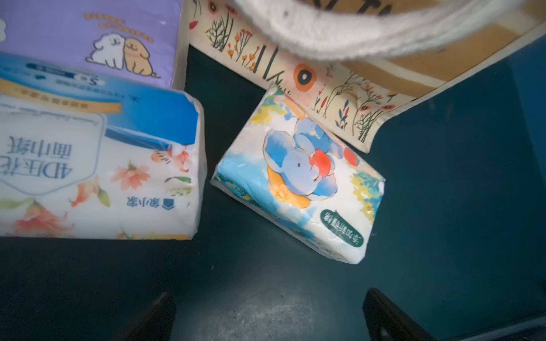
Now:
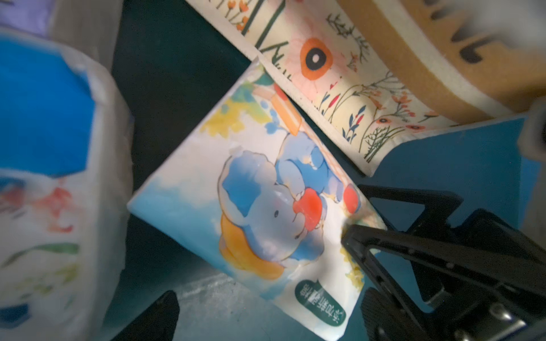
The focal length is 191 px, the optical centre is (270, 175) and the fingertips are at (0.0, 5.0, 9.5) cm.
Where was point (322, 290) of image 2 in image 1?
[341, 218]
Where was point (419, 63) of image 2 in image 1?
[366, 59]
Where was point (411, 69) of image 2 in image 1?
[364, 64]
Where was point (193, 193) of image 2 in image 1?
[250, 156]
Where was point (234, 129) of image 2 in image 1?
[267, 120]
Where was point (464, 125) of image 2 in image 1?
[420, 98]
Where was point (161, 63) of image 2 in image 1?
[208, 99]
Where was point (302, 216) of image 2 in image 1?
[316, 167]
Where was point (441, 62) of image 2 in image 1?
[377, 58]
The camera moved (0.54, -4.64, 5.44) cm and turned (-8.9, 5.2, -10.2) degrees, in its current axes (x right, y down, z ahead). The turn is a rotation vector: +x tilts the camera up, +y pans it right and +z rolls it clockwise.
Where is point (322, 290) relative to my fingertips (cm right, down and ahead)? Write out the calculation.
Same point in image 1: (341, 218)
Lens distortion: small
Corrected for the turn = (341, 218) rotated by (8.9, -5.2, 10.2) degrees = (315, 197)
Shift in y = 197 − 290 = -93 px
Pixels from centre = 197 − 175 = 22 px
Depth = (focal length × move down − pixels from centre × move ahead) / shift = (191 × (-4.64) − 22 × 5.44) / (-93) = (-886.24 − 119.68) / (-93) = -1005.92 / (-93) = 10.8 cm
Right of the camera ≈ 3.0 cm
Down from the camera ≈ 6.1 cm
Offset = (right, down, depth) − fingertips = (3.0, 6.1, 10.8) − (0.0, 5.0, 9.5) = (3.0, 1.1, 1.3) cm
Would closing now pinch that exact spot? maybe
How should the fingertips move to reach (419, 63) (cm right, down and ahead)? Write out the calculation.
Same point in image 1: (366, 59)
Lens distortion: small
Corrected for the turn = (366, 59) rotated by (8.9, -5.2, 10.2) degrees = (376, 41)
Shift in x = 376 − 419 = -43 px
Pixels from centre = 376 − 270 = 106 px
Depth = (focal length × move right − pixels from centre × move ahead) / shift = (191 × 0.54 − 106 × 5.44) / (-43) = (103.14 − 576.64) / (-43) = -473.5 / (-43) = 11.0 cm
Right of the camera ≈ 8.6 cm
Down from the camera ≈ -6.1 cm
Offset = (right, down, depth) − fingertips = (8.6, -6.1, 11.0) − (0.0, 5.0, 9.5) = (8.6, -11.1, 1.5) cm
Would closing now pinch that exact spot? no
